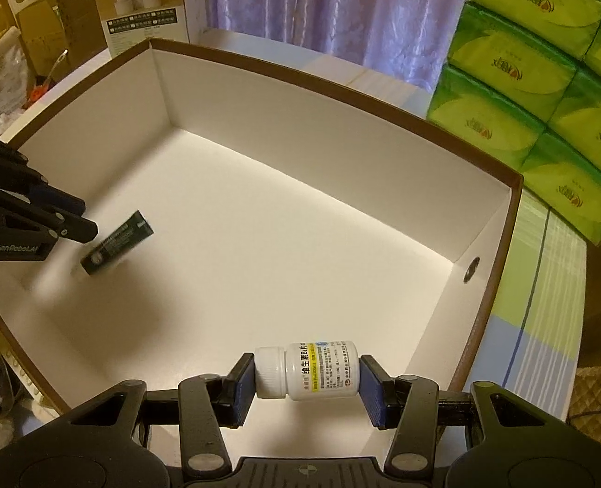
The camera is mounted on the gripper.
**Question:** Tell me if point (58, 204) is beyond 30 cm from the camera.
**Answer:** No

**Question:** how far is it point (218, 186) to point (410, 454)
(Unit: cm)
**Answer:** About 28.8 cm

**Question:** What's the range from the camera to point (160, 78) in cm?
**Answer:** About 30.2 cm

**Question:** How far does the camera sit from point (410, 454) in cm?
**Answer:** About 5.6 cm

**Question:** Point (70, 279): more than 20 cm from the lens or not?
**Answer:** Yes

